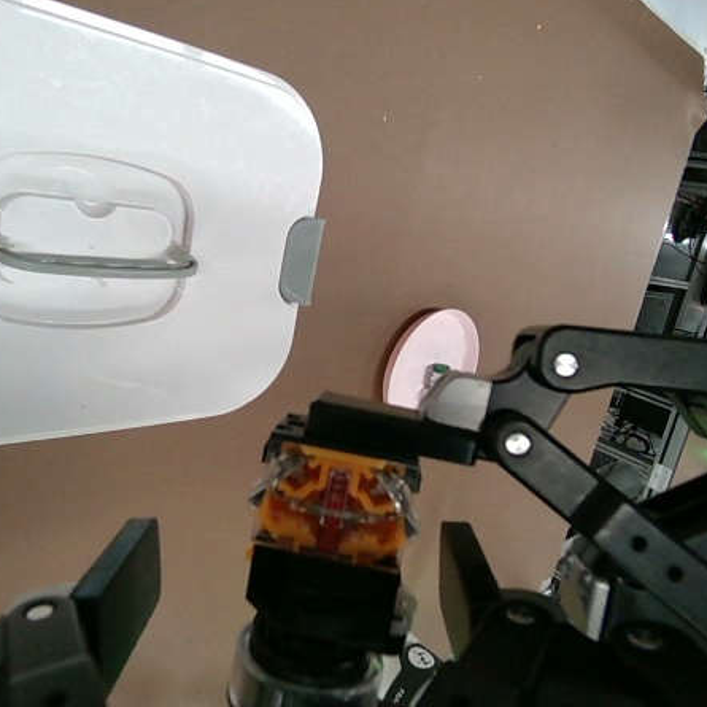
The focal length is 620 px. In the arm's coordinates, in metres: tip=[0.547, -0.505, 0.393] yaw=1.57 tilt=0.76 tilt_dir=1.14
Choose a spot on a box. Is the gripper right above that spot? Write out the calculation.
Box: at (64, 342)
Where the gripper would land: (25, 327)
Error right in the image ~ 0.019 m
Error up in the image ~ -0.014 m
Image right, in the arm's axes = (cos(yaw), sin(yaw)) = (cos(1.57), sin(1.57)) = (0.001, 1.000)
Image up, in the arm's axes = (-sin(yaw), cos(yaw)) = (-1.000, 0.001)
Move = error right * image right + error up * image up = 0.019 * (0.001, 1.000) + (-0.014) * (-1.000, 0.001) = (0.014, 0.019) m
New position = tip + move = (0.547, -0.505) + (0.014, 0.019) = (0.561, -0.486) m
Distance to move = sqrt(0.014**2 + 0.019**2) = 0.024 m
Lined up (within 0.02 m)? 0.024 >= 0.02, so no
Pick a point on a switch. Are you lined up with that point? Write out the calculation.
Switch: at (328, 540)
Where the gripper would land: (25, 327)
Error right in the image ~ -0.014 m (as if seen from straight overhead; perspective puts the point's pixel right of the landing spot)
Error up in the image ~ 0.036 m (as if seen from straight overhead; perspective puts the point's pixel below the landing spot)
Image right, in the arm's axes = (cos(yaw), sin(yaw)) = (cos(1.57), sin(1.57)) = (0.001, 1.000)
Image up, in the arm's axes = (-sin(yaw), cos(yaw)) = (-1.000, 0.001)
Move = error right * image right + error up * image up = -0.014 * (0.001, 1.000) + 0.036 * (-1.000, 0.001) = (-0.036, -0.014) m
New position = tip + move = (0.547, -0.505) + (-0.036, -0.014) = (0.511, -0.519) m
Distance to move = sqrt((-0.036)**2 + (-0.014)**2) = 0.039 m
Lined up (within 0.02 m)? 0.039 >= 0.02, so no
